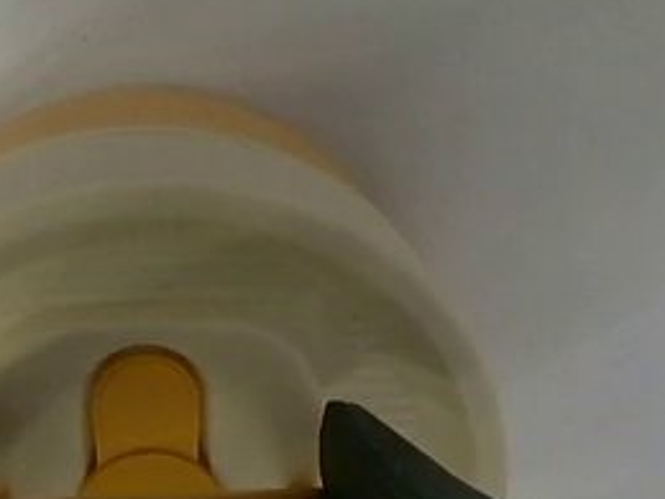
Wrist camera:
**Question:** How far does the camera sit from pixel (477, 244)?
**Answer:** Maybe 22.3 cm.

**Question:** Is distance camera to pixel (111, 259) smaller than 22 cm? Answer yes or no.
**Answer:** Yes.

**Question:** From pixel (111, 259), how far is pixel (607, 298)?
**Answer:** Looks like 13.2 cm.

